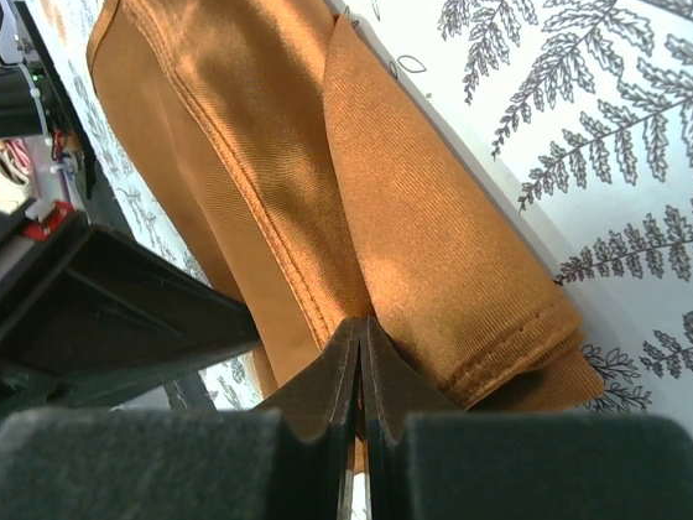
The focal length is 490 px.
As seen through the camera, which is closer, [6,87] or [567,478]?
[567,478]

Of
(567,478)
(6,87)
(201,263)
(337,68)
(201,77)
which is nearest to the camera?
(567,478)

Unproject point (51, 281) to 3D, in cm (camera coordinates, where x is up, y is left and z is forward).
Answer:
(-0.8, 10.5, 17.5)

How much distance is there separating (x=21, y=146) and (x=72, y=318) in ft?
2.50

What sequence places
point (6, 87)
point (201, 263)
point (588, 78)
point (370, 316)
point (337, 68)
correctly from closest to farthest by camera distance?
point (588, 78) → point (337, 68) → point (370, 316) → point (201, 263) → point (6, 87)

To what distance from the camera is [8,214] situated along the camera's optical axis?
0.576 feet

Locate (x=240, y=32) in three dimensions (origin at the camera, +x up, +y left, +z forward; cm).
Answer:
(7.0, 3.3, 15.2)

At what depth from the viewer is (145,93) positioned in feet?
0.74

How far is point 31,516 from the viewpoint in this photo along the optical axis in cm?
3.1

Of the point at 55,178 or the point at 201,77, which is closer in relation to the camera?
the point at 201,77

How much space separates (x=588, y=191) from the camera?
0.289 ft

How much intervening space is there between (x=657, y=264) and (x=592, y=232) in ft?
0.04

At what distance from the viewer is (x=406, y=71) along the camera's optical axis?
0.12 metres

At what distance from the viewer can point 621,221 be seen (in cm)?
8.5

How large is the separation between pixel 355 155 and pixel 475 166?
0.101ft

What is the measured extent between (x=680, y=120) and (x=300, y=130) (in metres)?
0.10

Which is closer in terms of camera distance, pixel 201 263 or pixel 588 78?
pixel 588 78

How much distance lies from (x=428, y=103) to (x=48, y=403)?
0.497ft

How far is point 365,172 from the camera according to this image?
0.395 feet

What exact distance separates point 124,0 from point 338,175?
0.435 feet

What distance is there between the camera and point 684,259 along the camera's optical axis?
0.08 m

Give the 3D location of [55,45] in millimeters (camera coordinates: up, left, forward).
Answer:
(176, 239, 407)

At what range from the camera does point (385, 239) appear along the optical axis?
120 mm
